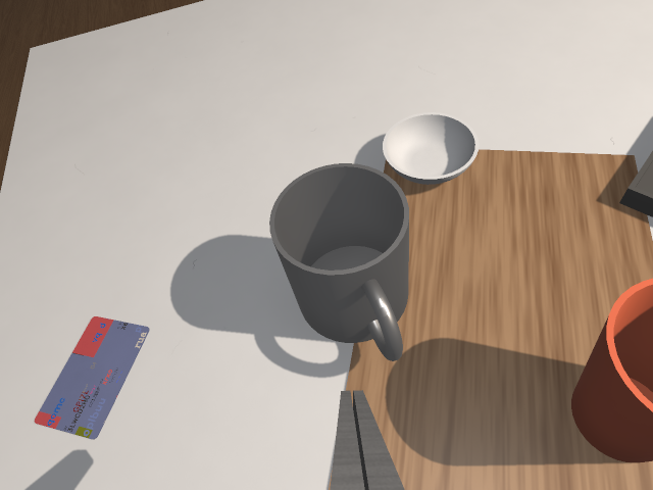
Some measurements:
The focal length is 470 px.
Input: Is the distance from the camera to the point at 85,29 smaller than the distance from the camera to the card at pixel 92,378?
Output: No.
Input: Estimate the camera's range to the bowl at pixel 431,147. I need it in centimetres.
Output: Roughly 43.2 cm.
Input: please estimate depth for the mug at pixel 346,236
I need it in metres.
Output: Roughly 0.371 m.
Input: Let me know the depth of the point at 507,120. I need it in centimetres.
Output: Roughly 44.5 cm.
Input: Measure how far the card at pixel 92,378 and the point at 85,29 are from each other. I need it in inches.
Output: Roughly 94.5 in.
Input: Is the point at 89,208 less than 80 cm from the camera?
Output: Yes.
